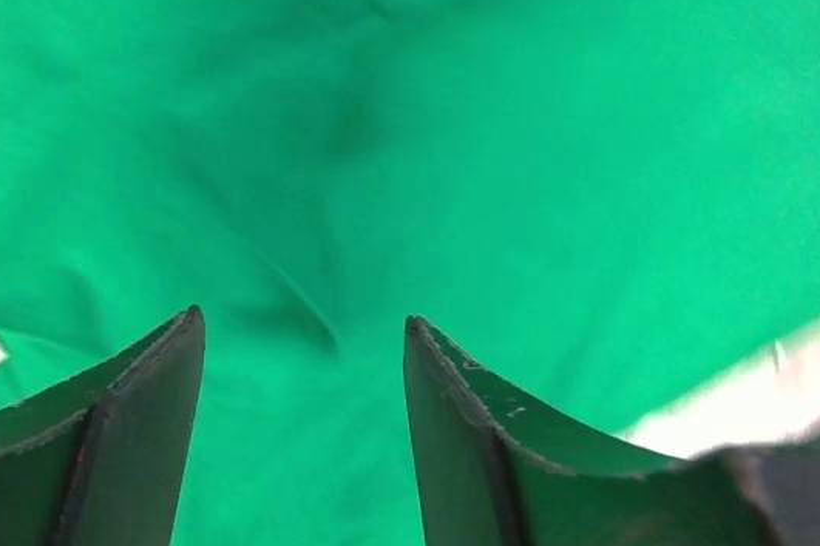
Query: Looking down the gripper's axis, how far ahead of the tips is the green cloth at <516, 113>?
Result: Estimated 124 mm.
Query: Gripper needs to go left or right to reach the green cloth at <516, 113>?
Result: It's right for the green cloth at <516, 113>.
